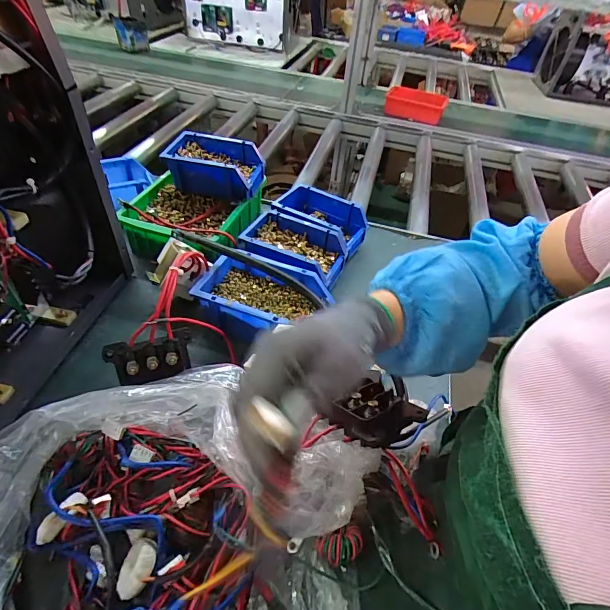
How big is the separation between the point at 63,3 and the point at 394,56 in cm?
146.5

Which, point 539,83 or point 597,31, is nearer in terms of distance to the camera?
point 597,31

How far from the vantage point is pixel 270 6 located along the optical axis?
4.646ft

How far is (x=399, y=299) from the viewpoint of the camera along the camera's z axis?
0.31 metres

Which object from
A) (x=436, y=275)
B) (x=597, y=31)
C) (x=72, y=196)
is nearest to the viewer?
(x=436, y=275)

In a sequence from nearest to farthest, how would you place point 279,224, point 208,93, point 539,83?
point 279,224
point 208,93
point 539,83

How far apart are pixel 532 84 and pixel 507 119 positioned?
54.4 cm

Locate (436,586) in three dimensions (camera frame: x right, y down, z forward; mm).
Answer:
(126, 269, 368)

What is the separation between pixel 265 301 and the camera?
56.2cm

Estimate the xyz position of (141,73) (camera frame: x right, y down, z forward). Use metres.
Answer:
(-0.528, -0.747, 1.240)

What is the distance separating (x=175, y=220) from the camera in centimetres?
67.8

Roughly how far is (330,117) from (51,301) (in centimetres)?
105.5

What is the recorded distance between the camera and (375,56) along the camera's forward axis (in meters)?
1.88

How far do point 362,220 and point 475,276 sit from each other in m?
0.43

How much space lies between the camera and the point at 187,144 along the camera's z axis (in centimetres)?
71.6

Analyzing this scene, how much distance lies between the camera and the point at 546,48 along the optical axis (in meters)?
1.70

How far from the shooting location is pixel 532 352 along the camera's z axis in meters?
0.24

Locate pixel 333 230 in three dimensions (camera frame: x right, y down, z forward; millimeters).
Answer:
(48, -127, 655)

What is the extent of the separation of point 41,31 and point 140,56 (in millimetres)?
1140

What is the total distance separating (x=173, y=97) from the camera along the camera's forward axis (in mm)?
1237

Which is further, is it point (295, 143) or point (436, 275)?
point (295, 143)

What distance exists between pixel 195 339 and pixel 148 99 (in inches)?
42.03

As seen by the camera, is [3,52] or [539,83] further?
[539,83]
